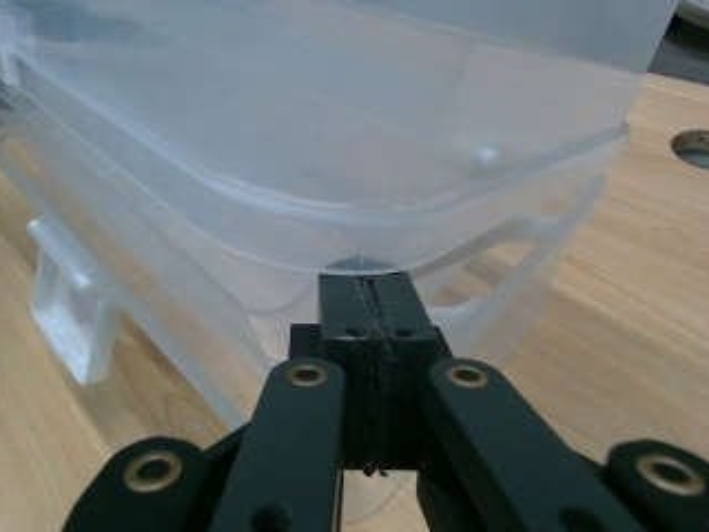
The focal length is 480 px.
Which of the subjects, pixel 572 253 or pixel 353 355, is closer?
pixel 353 355

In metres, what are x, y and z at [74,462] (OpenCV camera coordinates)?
(-0.147, 0.103, 0.239)

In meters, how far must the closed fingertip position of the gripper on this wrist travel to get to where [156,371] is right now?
0.205

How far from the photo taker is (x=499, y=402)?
69 millimetres

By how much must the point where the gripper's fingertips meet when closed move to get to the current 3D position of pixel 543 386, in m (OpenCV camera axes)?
(0.096, 0.053, 0.140)

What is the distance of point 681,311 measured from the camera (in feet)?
0.909

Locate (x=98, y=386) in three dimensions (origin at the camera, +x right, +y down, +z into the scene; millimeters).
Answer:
(-149, 71, 268)

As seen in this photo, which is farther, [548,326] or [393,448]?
[548,326]

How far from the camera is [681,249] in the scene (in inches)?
12.05

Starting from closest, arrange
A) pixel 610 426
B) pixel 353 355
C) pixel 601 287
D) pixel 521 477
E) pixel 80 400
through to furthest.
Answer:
pixel 521 477 → pixel 353 355 → pixel 610 426 → pixel 80 400 → pixel 601 287

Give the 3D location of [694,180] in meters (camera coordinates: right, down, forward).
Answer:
(0.231, -0.058, 0.345)

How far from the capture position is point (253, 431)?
0.061 meters

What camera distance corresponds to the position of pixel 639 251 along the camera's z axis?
0.307m

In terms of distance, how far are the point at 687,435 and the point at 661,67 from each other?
1.628 m

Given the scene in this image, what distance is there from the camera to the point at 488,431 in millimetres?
63

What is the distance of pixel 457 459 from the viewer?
6.5 centimetres

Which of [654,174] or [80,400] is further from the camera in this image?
[654,174]

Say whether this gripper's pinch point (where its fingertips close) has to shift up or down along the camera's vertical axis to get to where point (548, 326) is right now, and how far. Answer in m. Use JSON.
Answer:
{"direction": "down", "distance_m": 0.025}

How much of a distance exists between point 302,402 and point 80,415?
247 millimetres

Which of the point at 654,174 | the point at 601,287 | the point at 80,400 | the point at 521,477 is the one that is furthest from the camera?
the point at 654,174

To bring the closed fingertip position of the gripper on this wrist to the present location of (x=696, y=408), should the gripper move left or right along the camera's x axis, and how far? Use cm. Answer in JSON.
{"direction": "right", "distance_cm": 16.2}

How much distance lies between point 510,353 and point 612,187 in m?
0.162

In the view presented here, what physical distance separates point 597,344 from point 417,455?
0.709 feet

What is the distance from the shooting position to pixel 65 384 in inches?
10.65

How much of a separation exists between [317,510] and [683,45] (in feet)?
6.451

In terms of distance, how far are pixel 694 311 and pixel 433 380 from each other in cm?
26.6

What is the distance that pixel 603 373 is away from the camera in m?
0.255
